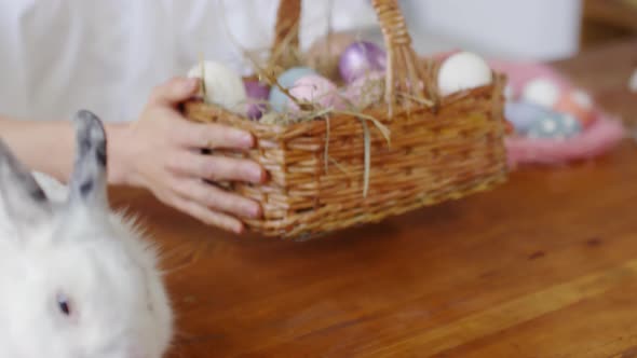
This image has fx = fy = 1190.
The pink egg near x=315, y=92 sits 1053 millimeters from the camera.
The offset in depth of the blue egg near x=555, y=127 relative to the easter egg near x=221, y=85 is 221 millimeters.
The camera sees the purple egg near x=361, y=60 at a depth of 1146 millimeters.
Relative to the camera, pixel x=120, y=265 sits at a depth of 821 millimeters.
Pixel x=528, y=152 lies at roughly 1242 millimeters from the camera.
The estimated depth of pixel x=150, y=218 from the camera is 1130 millimeters.
The distance separating the purple egg near x=361, y=60 and the easter egg near x=221, y=85 is roughly 158 millimeters.
